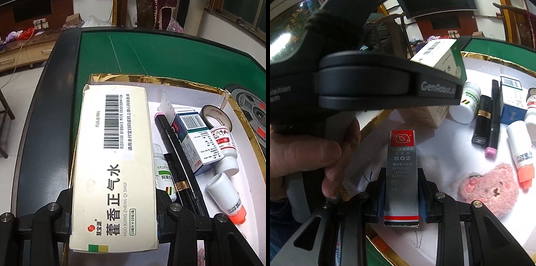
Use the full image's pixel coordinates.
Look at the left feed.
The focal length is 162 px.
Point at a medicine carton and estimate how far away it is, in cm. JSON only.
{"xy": [115, 161], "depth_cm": 8.8}
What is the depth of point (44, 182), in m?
0.15
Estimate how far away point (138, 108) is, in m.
0.10
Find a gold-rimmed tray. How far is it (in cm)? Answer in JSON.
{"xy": [245, 135], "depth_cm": 17.5}
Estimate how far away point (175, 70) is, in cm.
30.3
